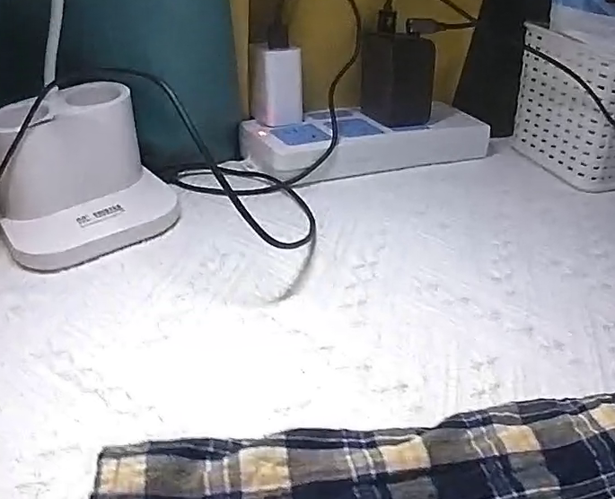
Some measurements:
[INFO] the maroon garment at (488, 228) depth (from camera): Can't see any maroon garment.
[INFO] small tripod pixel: Not in frame.
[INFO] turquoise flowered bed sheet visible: No.
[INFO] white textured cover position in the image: (381, 316)
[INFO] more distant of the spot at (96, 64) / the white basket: The white basket.
